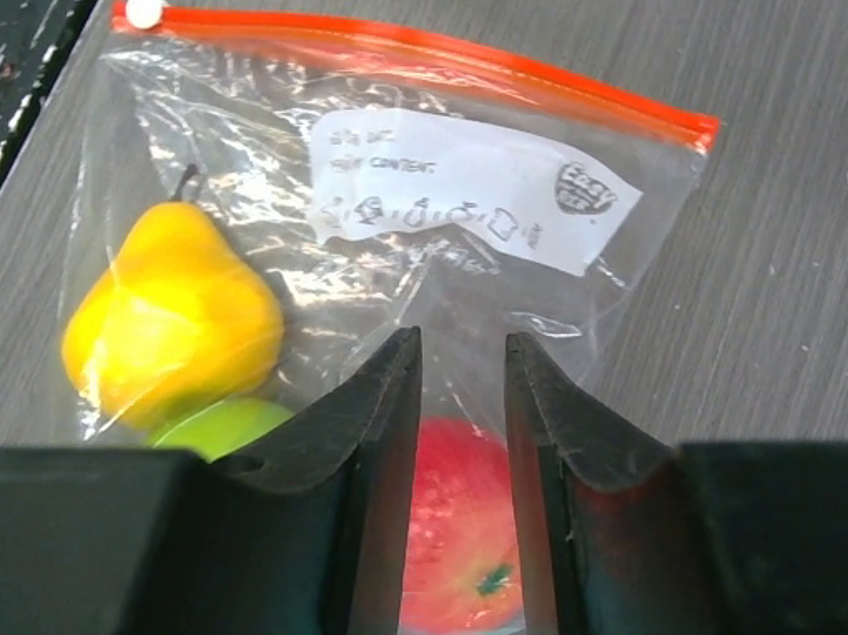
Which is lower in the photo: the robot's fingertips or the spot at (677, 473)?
the spot at (677, 473)
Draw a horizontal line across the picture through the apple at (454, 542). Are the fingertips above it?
yes
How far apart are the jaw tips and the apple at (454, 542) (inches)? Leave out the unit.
4.2
